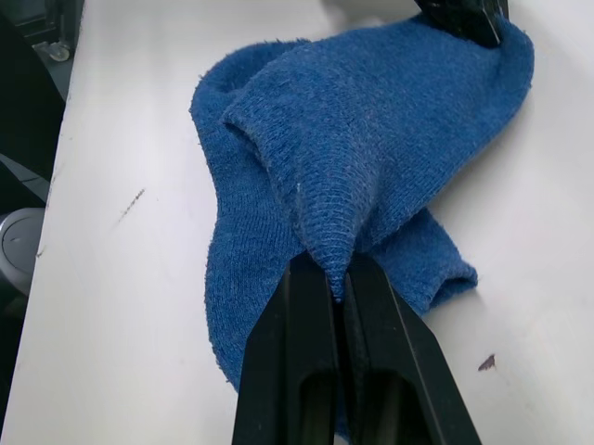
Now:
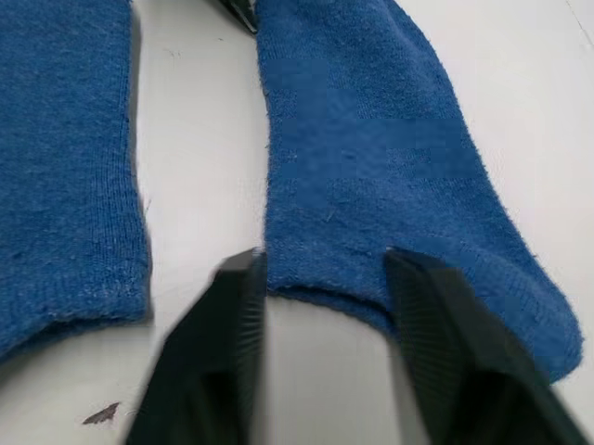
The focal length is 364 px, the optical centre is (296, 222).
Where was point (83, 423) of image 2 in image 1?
[478, 369]
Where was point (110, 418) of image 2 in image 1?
[494, 365]
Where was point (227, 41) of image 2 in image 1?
hidden
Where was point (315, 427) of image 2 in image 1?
out of view
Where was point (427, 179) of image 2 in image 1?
out of view
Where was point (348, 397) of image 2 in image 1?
out of view
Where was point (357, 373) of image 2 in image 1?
out of view
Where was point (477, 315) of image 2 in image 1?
on the gripper
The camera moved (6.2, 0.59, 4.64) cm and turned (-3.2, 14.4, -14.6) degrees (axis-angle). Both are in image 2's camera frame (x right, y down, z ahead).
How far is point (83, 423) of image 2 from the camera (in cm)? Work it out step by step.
Same point in image 1: (478, 369)
Lens distortion: small
With the camera's turn undone = (478, 369) rotated by (3.2, -14.4, 14.6) degrees = (338, 362)
Shift in x = 338 - 83 = 255 px
Pixels from centre = 338 - 296 = 42 px
Depth = (focal length × move right - pixels from centre × move ahead) / shift = (364 × 6.2 - 42 × 4.64) / 255 = (2256.8 - 194.88) / 255 = 2061.92 / 255 = 8.1 cm
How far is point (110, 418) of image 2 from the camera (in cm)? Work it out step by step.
Same point in image 1: (494, 365)
Lens distortion: small
With the camera's turn undone = (494, 365) rotated by (3.2, -14.4, 14.6) degrees = (352, 361)
Shift in x = 352 - 110 = 242 px
Pixels from centre = 352 - 296 = 56 px
Depth = (focal length × move right - pixels from centre × move ahead) / shift = (364 × 6.2 - 56 × 4.64) / 242 = (2256.8 - 259.84) / 242 = 1996.96 / 242 = 8.3 cm
